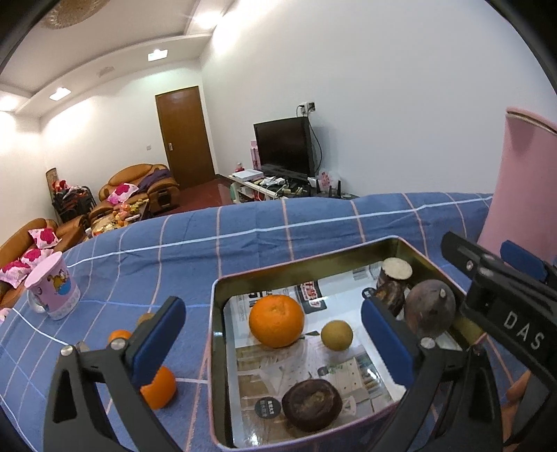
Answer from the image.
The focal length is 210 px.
> Check whether the width of the orange near (275, 316) is under 10 cm.
yep
> How far away from the viewer does the green fruit near (337, 335) sit (centimeters)? Round it.
~15 cm
> Tell me: the tray near (323, 266) or the orange near (275, 316), which is nearer the camera?
the orange
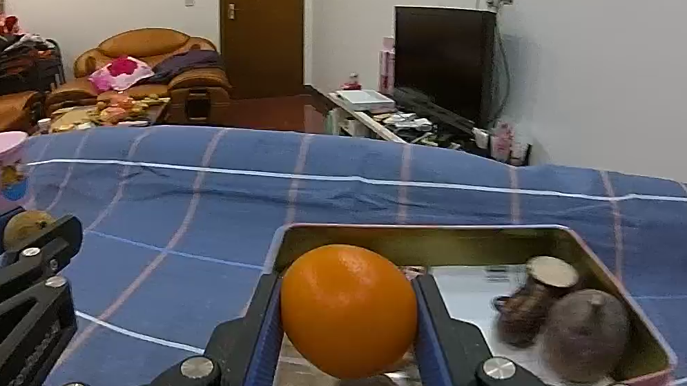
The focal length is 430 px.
> Check whether the width of the smooth round orange near (347, 304) is under 2 cm.
nope
> How far away from the viewer does the smooth round orange near (347, 304) sit (centimeters)? Round it.
~10 cm
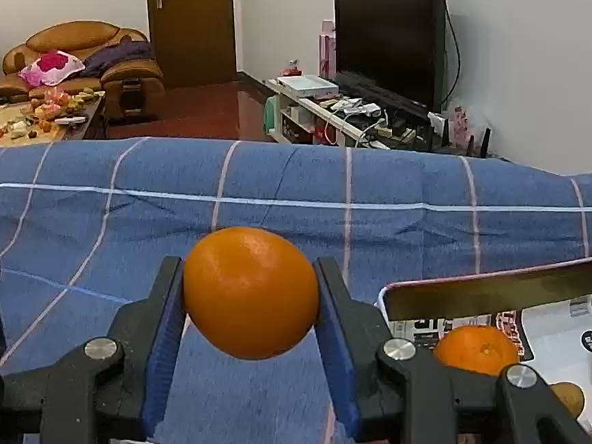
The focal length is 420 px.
> How far away from the viewer does the smooth round orange near (249, 286) sit (centimeters)? Round it.
~10 cm
